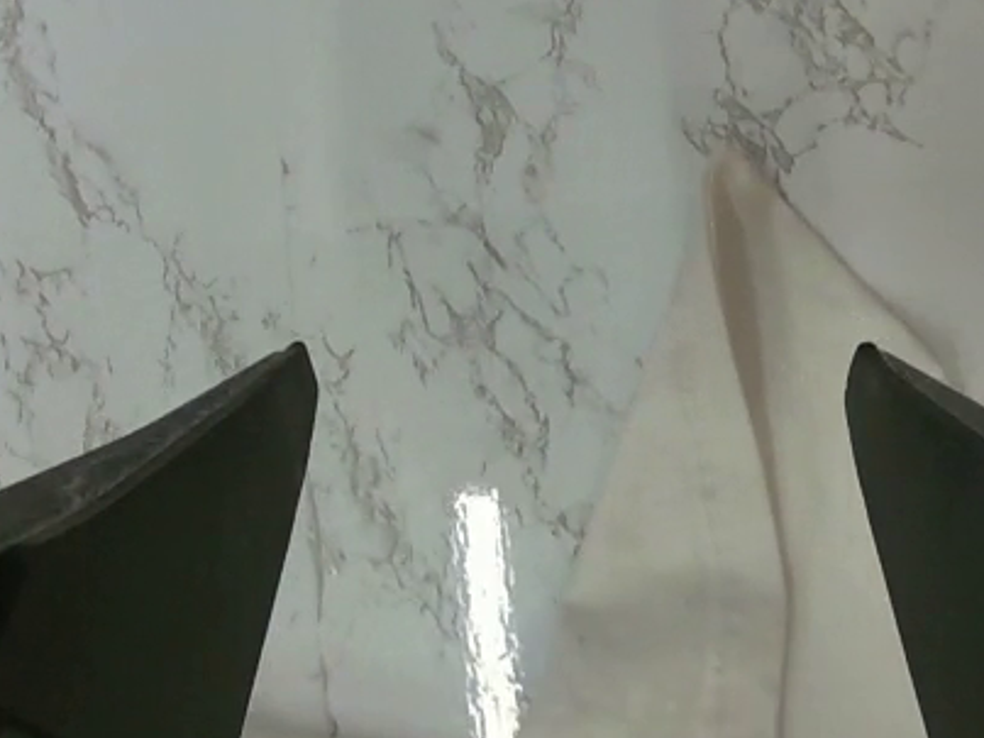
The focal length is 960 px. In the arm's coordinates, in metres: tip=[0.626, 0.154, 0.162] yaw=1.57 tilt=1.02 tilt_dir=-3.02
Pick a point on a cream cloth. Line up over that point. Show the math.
Cream cloth: at (726, 687)
Going straight down, the gripper lands at: (672, 379)
Gap right in the image: about 0.013 m
Gap up in the image: about -0.087 m
Image right, in the arm's axes = (cos(yaw), sin(yaw)) = (cos(1.57), sin(1.57)) = (0.001, 1.000)
Image up, in the arm's axes = (-sin(yaw), cos(yaw)) = (-1.000, 0.001)
Move = gap right * image right + gap up * image up = 0.013 * (0.001, 1.000) + (-0.087) * (-1.000, 0.001) = (0.087, 0.013) m
Target = tip + move = (0.626, 0.154) + (0.087, 0.013) = (0.713, 0.167) m
Distance to move = sqrt(0.087^2 + 0.013^2) = 0.088 m
Lined up already (within 0.02 m)? 0.088 >= 0.02, so no
